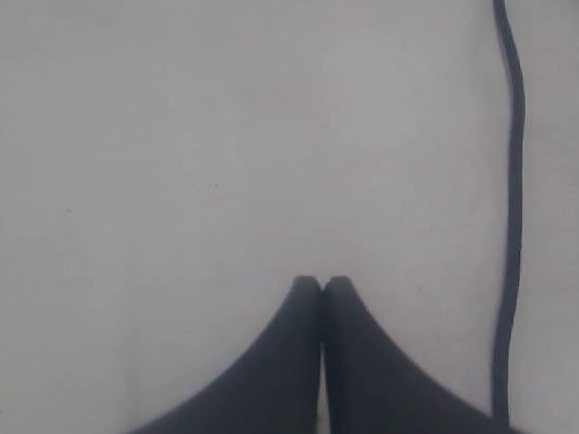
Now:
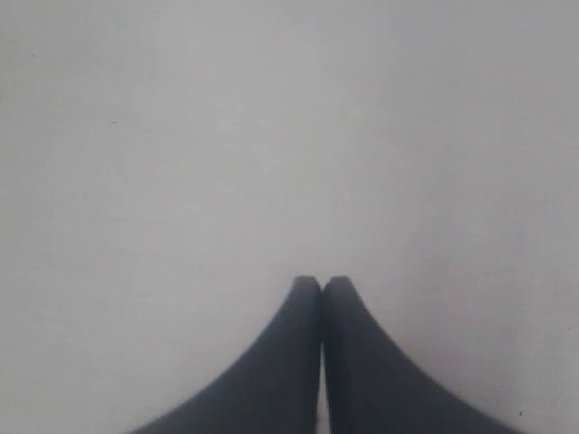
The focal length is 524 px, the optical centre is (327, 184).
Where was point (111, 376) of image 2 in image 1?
out of view
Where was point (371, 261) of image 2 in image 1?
[87, 105]
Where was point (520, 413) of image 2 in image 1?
[232, 181]
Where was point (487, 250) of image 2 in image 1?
[190, 76]
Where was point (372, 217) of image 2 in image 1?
[84, 73]
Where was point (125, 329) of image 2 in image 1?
out of view
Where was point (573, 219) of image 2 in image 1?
[257, 42]
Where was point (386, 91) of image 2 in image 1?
out of view
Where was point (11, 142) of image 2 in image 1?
out of view
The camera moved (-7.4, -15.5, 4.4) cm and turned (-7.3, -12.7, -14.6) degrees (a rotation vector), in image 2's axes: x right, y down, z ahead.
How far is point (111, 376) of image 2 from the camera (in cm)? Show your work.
Match in image 1: out of view, so can't triangulate
Depth by eye ~ 27.1 cm
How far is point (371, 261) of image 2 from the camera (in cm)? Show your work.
Match in image 1: (87, 105)
Lens distortion: small
Without the rotation = (87, 105) rotated by (7.3, 12.7, 14.6) degrees = (244, 1)
Disparity in y = 1 - 261 = -260 px
Pixels from centre = 1 - 184 = -183 px
Depth = (focal length * move down - pixels from centre * move ahead) / disparity = (524 * (-15.5) - (-183) * 4.4) / (-260) = (-8122 - (-805.2)) / (-260) = -7316.8 / (-260) = 28.1 cm
